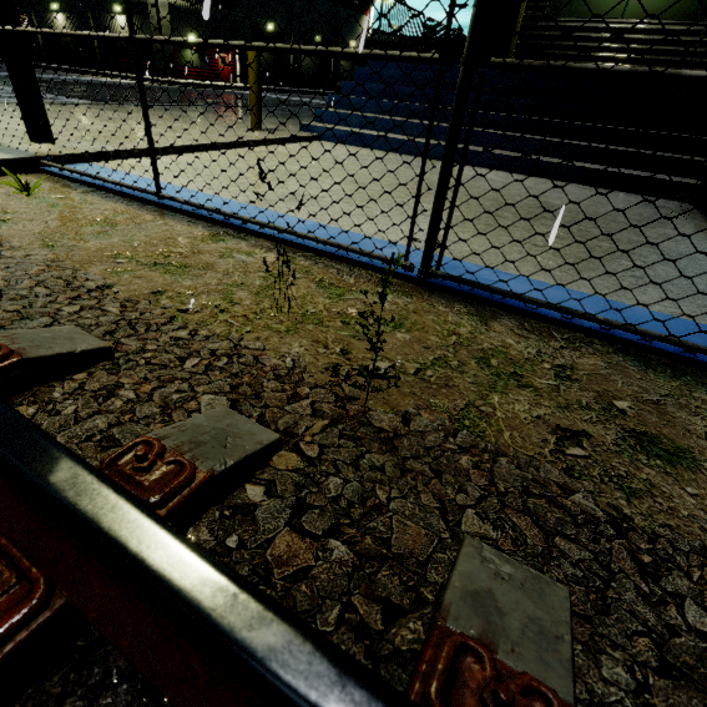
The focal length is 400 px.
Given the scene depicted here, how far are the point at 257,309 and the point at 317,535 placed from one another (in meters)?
1.31

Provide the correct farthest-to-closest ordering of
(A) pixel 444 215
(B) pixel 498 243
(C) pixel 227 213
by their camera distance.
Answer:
(A) pixel 444 215 > (B) pixel 498 243 > (C) pixel 227 213

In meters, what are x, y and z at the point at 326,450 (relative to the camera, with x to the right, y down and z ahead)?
(-0.08, 0.29, 1.20)

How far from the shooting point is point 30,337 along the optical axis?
1.29 m

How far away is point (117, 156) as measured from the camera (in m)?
4.44

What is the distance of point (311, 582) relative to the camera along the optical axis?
2.70ft

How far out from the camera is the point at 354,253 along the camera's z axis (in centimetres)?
258

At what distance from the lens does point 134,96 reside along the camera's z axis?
600 inches

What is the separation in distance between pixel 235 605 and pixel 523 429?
1211 mm

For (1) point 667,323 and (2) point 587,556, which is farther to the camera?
(1) point 667,323

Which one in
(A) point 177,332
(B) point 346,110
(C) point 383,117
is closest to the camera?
(A) point 177,332

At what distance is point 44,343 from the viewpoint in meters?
1.28

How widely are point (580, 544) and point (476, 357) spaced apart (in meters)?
0.91

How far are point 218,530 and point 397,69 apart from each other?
10.2 metres

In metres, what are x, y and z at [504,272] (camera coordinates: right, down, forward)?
(0.98, -0.53, 2.64)

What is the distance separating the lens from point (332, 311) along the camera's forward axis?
205 cm

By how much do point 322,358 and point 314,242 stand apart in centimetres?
135

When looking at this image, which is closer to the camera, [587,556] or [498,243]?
[587,556]

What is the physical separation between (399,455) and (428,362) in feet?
2.02

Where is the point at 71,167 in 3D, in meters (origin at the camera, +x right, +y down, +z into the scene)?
(-2.82, -1.86, 3.95)

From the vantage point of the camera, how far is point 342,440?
125 cm

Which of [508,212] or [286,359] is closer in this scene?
[286,359]

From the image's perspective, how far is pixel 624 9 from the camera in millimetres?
8695
